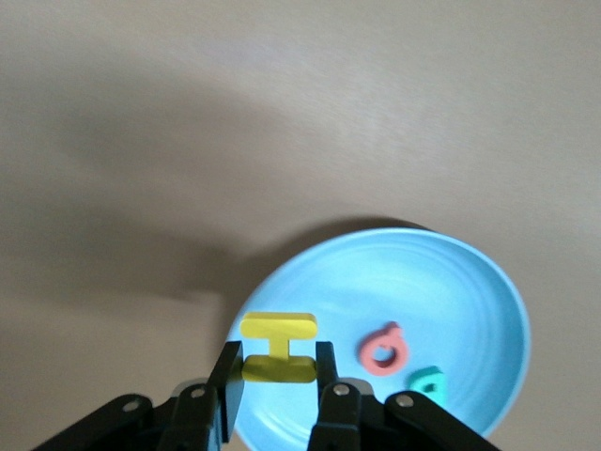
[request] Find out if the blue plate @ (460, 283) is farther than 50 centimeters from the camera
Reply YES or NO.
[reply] NO
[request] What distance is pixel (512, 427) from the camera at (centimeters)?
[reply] 29 centimeters
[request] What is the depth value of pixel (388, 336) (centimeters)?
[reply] 24 centimeters
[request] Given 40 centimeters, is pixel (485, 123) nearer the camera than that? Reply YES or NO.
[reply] YES
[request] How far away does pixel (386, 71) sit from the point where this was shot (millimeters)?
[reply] 198 millimeters
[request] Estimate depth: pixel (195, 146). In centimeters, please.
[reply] 20 centimeters
